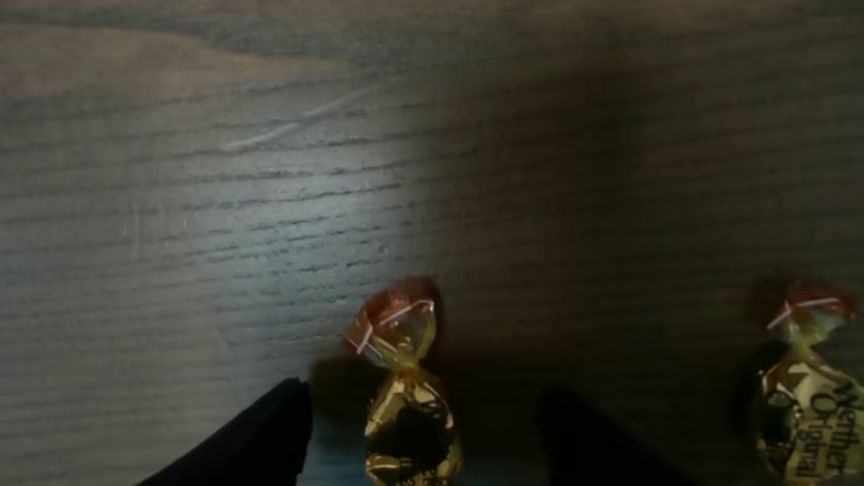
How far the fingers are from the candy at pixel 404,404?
I'd put it at 1.3 centimeters.
